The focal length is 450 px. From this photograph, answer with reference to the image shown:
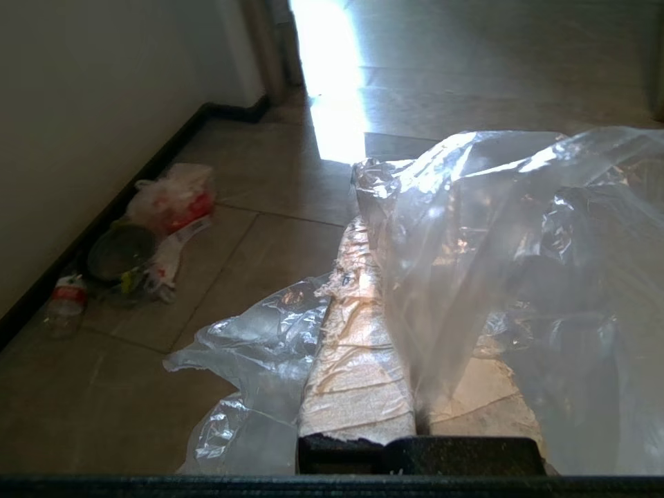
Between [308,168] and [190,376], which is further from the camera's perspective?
[308,168]

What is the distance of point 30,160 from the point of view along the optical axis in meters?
0.968

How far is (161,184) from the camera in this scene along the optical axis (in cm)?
109.7

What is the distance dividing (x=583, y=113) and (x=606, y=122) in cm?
7.2

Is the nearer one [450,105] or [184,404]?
[184,404]

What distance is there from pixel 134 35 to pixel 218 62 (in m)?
0.241

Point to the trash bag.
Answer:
[555, 277]

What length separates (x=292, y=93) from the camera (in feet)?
4.975

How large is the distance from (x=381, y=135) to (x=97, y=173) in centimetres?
75.3

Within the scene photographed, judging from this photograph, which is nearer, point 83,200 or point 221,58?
point 83,200

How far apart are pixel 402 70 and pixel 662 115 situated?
79.2 cm

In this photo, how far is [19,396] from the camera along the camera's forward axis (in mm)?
888

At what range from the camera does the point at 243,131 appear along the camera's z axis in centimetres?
140.6

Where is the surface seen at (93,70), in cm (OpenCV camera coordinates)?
(-55.4, -41.4, 106.1)

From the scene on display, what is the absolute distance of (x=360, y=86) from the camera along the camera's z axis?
1497 mm

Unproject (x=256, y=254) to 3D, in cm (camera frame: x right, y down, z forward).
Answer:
(-17.3, 1.2, 104.9)

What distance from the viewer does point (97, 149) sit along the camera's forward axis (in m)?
1.113

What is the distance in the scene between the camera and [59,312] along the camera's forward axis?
3.167ft
